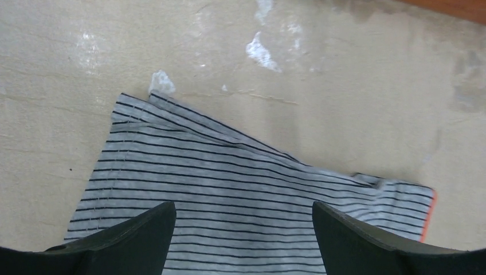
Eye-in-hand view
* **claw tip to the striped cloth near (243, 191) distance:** 1.3 inches
